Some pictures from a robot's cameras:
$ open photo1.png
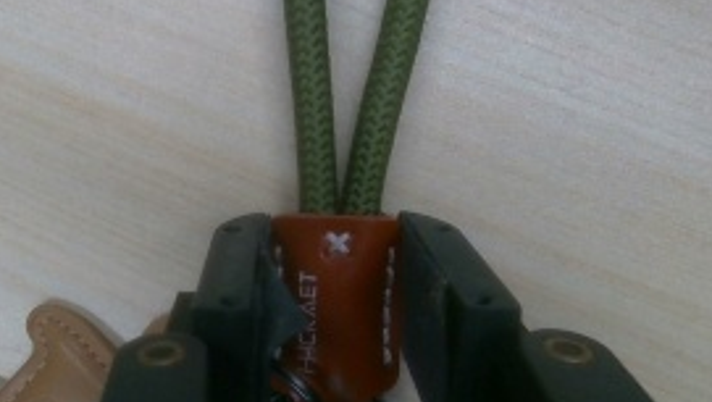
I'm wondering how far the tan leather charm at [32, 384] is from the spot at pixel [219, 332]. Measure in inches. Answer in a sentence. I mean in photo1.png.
The distance is about 2.8 in.

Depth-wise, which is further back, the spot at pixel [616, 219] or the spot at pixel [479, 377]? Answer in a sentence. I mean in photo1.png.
It's the spot at pixel [616, 219].

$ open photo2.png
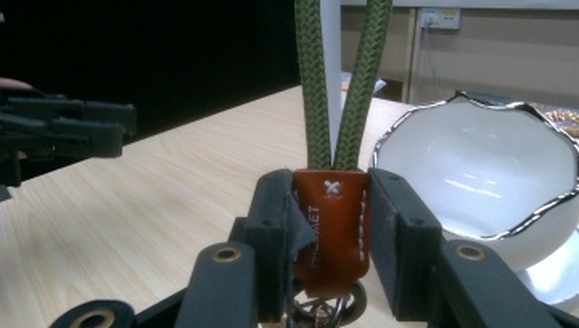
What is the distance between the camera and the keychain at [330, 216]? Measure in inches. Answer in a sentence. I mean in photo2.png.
It's roughly 3.4 in from the lens.

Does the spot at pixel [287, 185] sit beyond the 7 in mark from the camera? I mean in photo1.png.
No

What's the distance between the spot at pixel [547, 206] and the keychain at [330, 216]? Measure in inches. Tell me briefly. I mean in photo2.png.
Straight line: 6.2 in.

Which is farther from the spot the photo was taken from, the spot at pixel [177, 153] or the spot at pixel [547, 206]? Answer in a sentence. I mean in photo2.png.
The more distant is the spot at pixel [177, 153].

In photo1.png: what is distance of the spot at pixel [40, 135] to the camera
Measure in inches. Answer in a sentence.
The spot at pixel [40, 135] sits about 4.3 in away.

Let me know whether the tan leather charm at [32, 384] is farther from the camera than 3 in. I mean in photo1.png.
Yes

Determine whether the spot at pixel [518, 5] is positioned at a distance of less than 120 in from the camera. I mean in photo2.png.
Yes

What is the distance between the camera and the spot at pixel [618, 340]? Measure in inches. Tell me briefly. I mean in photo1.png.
Close to 4.7 in.

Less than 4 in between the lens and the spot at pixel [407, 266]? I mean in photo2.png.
Yes

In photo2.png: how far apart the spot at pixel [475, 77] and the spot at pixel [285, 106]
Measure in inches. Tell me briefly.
Around 50.1 in.

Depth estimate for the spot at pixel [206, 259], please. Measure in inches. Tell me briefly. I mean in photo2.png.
Looks like 2.5 in.

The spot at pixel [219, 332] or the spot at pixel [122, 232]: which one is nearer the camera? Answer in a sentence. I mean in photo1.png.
That's the spot at pixel [219, 332].

